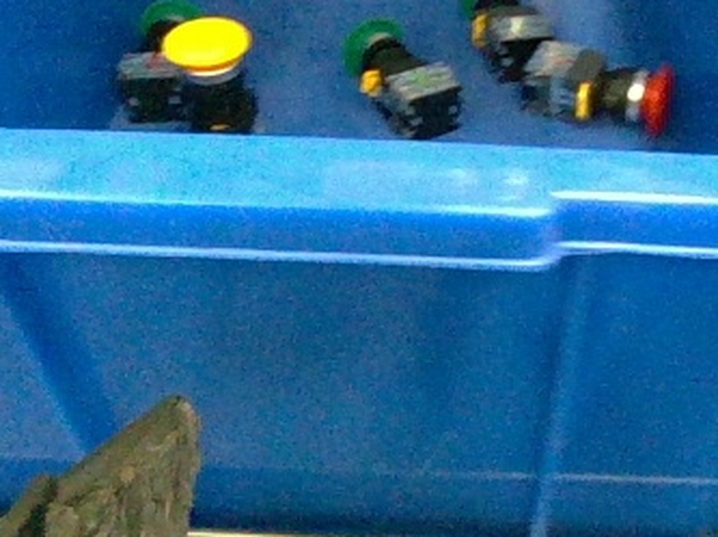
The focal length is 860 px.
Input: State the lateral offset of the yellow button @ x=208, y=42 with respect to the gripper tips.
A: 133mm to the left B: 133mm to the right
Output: A
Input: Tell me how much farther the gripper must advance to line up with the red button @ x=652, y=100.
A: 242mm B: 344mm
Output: B
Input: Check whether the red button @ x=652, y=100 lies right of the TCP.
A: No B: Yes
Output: B
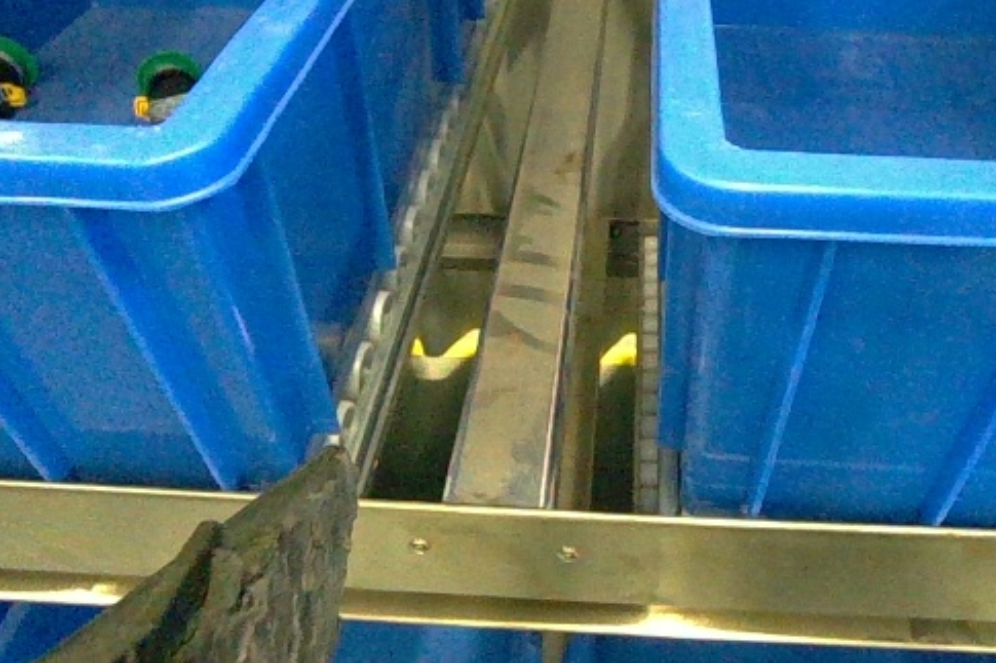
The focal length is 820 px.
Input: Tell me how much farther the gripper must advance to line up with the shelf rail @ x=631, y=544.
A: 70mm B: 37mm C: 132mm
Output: C
